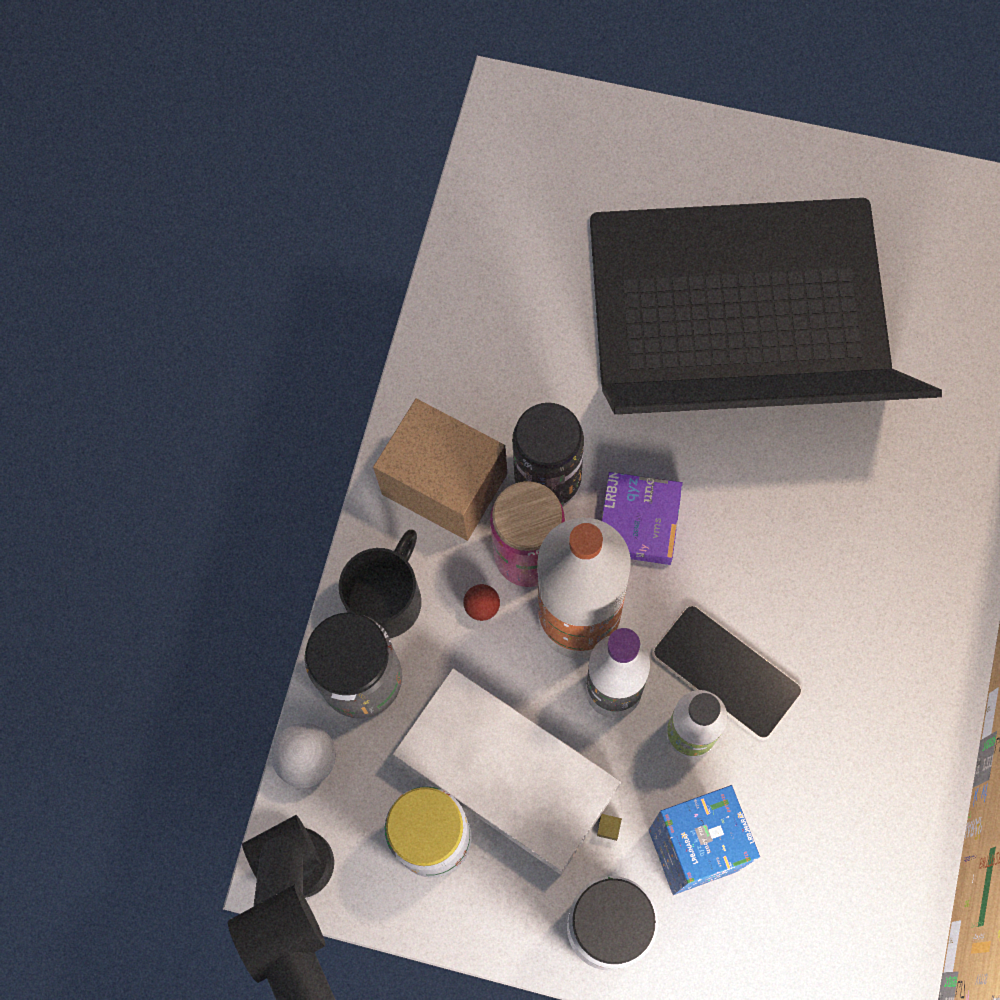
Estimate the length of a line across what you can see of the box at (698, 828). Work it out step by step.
Physical span: about 7.5 cm
Endpoints: (688, 800), (717, 878)
Span in pixels = sqrt((717 - 688)^2 + (878 - 800)^2) = 83 px
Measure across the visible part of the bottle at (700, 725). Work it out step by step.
Physical span: about 5.1 cm
Endpoints: (673, 712), (719, 735)
Span in pixels = sqrt((719 - 673)^2 + (735 - 712)^2) = 51 px
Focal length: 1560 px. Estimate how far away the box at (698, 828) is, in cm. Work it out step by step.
Depth = focal length * physical span / span in pixels = 1560 * 7.5 / 83 = 141.0 cm
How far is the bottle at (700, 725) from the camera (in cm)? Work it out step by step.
Depth = focal length * physical span / span in pixels = 1560 * 5.1 / 51 = 156.0 cm
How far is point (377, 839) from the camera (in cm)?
162.5
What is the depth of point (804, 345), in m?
1.767
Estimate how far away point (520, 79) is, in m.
1.897
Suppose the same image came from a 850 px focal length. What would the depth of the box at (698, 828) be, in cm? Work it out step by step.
Depth = focal length * physical span / span in pixels = 850 * 7.5 / 83 = 76.8 cm
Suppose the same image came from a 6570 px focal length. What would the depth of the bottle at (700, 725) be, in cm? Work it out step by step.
Depth = focal length * physical span / span in pixels = 6570 * 5.1 / 51 = 657.0 cm
